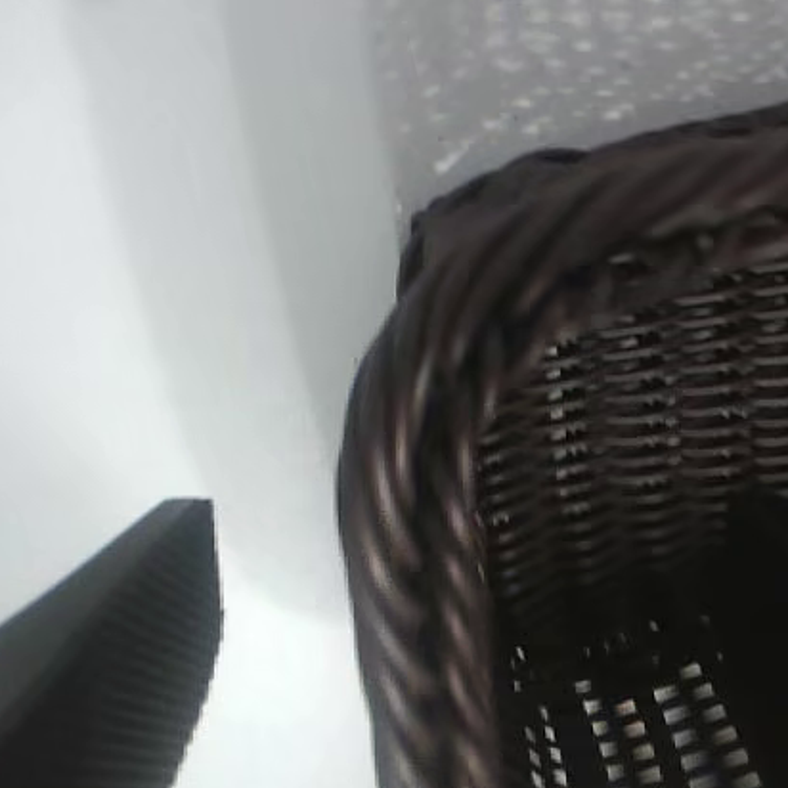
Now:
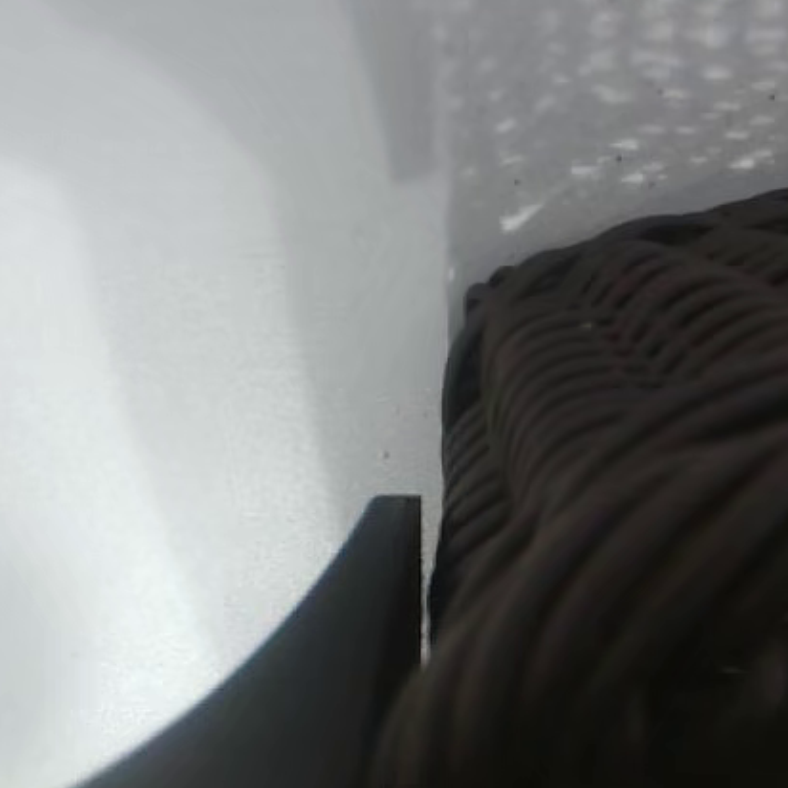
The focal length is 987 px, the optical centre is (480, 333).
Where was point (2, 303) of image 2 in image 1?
[58, 244]
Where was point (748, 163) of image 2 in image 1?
[616, 115]
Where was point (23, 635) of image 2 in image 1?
[76, 521]
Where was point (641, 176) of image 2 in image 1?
[536, 127]
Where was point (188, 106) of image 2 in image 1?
[192, 86]
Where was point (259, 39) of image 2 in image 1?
[243, 34]
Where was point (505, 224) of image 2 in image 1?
[438, 168]
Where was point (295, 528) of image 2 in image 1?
[288, 423]
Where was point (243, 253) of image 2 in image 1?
[238, 198]
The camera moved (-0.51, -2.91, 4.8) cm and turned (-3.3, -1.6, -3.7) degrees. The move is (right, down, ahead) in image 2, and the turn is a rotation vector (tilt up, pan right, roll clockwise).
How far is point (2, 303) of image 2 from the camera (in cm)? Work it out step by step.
Match in image 1: (58, 244)
Lens distortion: small
Corrected for the turn = (58, 244) rotated by (3.3, 1.6, 3.7) degrees = (96, 162)
Parallax in y = 162 - 303 = -141 px
Pixels from centre = 162 - 333 = -171 px
Depth = (focal length * move down - pixels from centre * move ahead) / parallax = (987 * (-2.91) - (-171) * 4.8) / (-141) = (-2872.17 - (-820.8)) / (-141) = -2051.37 / (-141) = 14.5 cm
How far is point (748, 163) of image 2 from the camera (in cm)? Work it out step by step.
Match in image 1: (616, 115)
Lens distortion: small
Corrected for the turn = (616, 115) rotated by (3.3, 1.6, 3.7) degrees = (662, 64)
Parallax in y = 64 - 163 = -99 px
Pixels from centre = 64 - 333 = -269 px
Depth = (focal length * move down - pixels from centre * move ahead) / parallax = (987 * (-2.91) - (-269) * 4.8) / (-99) = (-2872.17 - (-1291.2)) / (-99) = -1580.97 / (-99) = 16.0 cm
